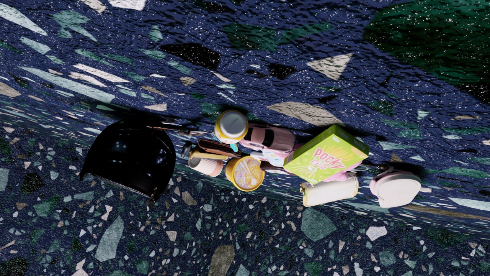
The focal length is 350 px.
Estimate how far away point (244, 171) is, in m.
1.151
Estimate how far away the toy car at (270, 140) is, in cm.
73.6
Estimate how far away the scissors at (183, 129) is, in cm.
87.5
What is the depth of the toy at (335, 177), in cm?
77.6
